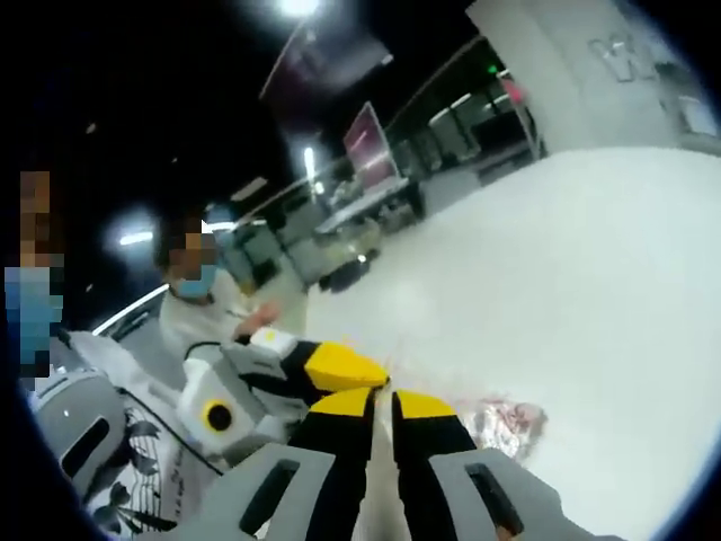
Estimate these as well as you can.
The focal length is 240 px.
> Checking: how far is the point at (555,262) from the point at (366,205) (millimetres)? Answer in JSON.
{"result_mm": 473}
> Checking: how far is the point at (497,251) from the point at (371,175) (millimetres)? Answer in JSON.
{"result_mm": 571}
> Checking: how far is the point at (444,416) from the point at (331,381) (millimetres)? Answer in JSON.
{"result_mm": 72}
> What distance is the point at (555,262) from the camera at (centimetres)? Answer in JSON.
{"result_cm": 24.0}
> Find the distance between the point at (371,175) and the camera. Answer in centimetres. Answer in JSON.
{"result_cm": 77.1}
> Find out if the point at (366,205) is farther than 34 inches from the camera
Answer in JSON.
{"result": false}
